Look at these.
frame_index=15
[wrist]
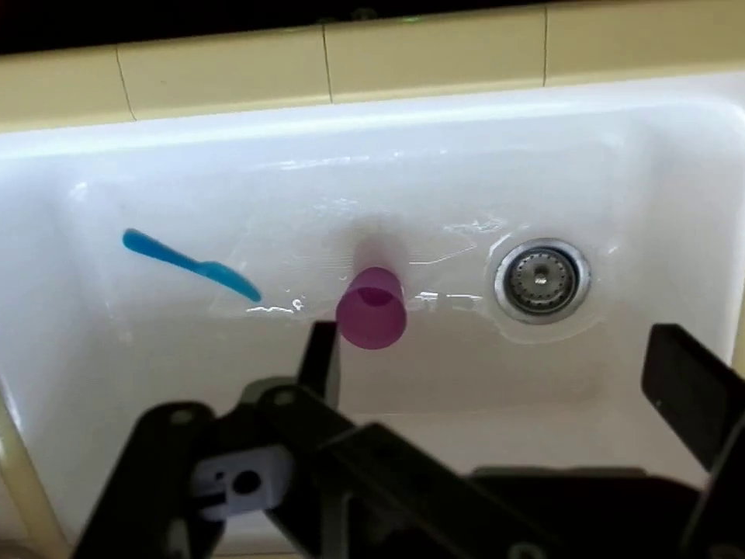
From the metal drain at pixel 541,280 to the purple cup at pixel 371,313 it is 20.9 centimeters.
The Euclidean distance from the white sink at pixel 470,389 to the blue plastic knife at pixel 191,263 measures 38.5 centimeters.
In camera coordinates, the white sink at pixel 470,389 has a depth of 74.2 centimeters.
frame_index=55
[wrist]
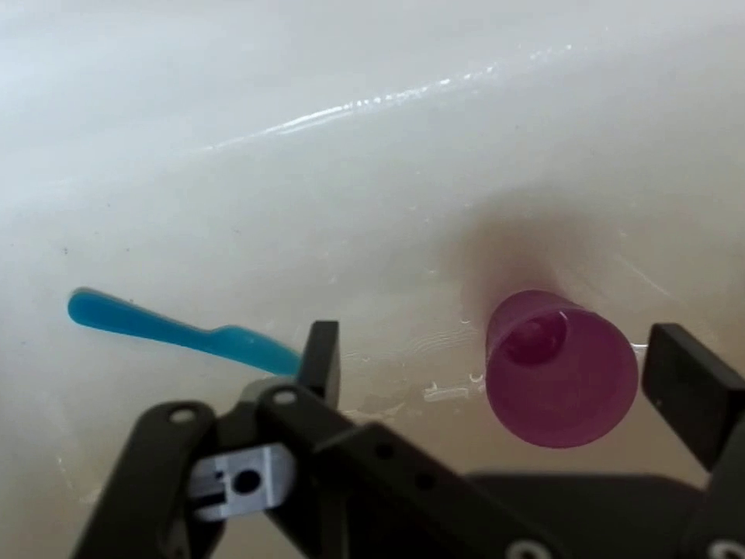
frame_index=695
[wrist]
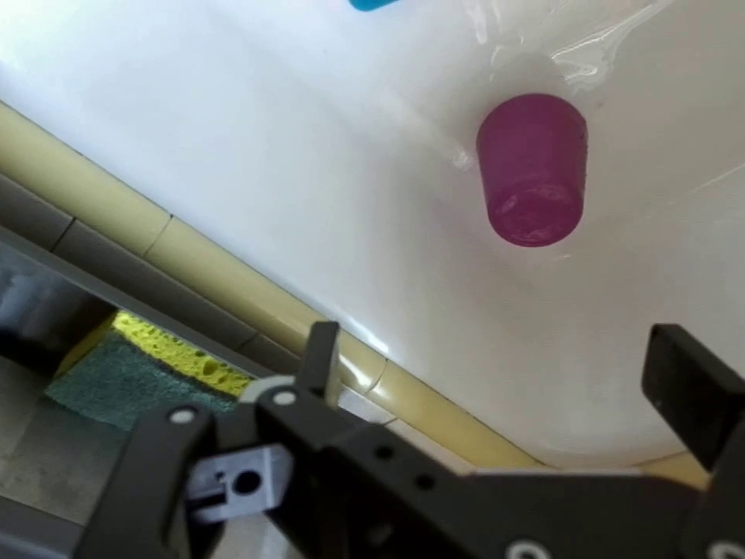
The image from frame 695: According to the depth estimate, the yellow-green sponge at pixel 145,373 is 23.8 centimeters from the camera.
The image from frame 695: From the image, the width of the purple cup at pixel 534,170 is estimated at 6.5 centimeters.
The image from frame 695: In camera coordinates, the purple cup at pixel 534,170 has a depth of 33.8 centimeters.
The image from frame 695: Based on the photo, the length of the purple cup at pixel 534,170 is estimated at 10.4 centimeters.
